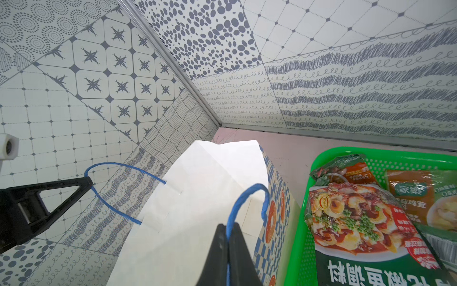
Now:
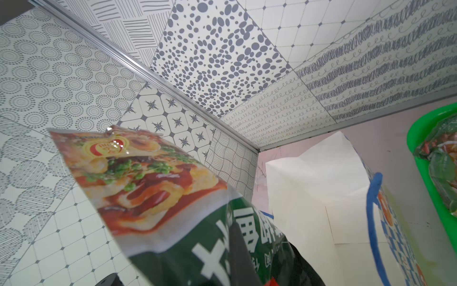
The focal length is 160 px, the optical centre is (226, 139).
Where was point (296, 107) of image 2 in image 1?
[259, 99]
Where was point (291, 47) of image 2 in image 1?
[266, 40]
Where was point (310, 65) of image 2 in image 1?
[278, 67]
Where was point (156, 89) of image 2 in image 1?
[128, 19]
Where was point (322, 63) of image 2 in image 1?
[287, 69]
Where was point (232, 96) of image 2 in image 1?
[206, 63]
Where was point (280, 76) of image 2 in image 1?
[251, 64]
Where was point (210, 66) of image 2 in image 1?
[189, 20]
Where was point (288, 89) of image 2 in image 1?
[256, 80]
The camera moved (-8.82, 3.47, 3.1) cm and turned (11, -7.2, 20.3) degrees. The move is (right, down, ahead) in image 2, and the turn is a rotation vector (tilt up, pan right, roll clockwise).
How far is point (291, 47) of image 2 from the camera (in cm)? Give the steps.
In image 1: (266, 40)
Lens distortion: small, but non-square pixels can throw off triangulation
Depth ≈ 41.4 cm
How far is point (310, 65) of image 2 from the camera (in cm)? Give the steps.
In image 1: (278, 67)
Lens distortion: small, but non-square pixels can throw off triangulation
Depth ≈ 44.0 cm
